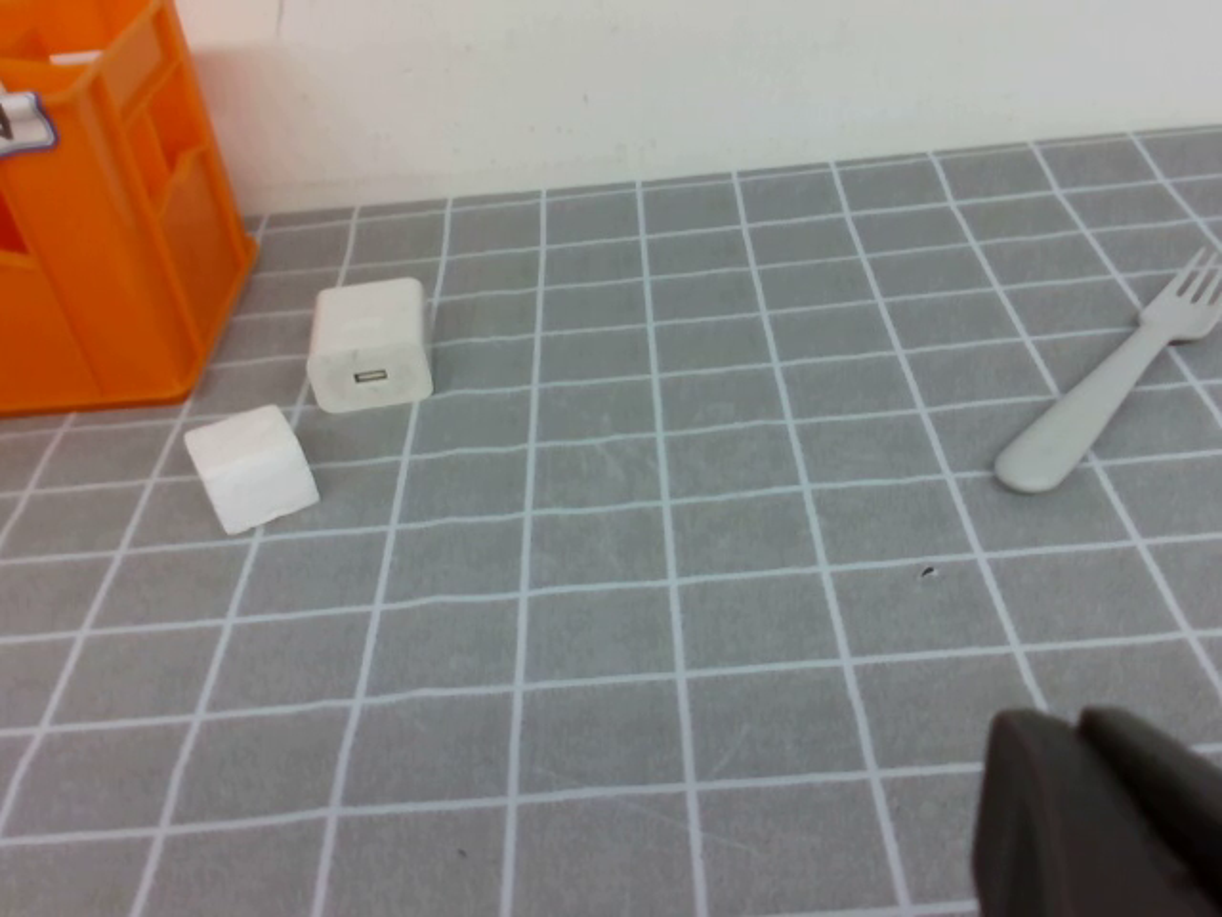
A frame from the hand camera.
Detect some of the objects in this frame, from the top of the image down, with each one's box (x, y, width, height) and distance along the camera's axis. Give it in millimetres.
- orange plastic crate: [0, 0, 256, 415], 455 mm
- gray fork: [995, 248, 227, 245], 414 mm
- white cube: [307, 279, 126, 134], 473 mm
- white cube: [185, 405, 134, 130], 421 mm

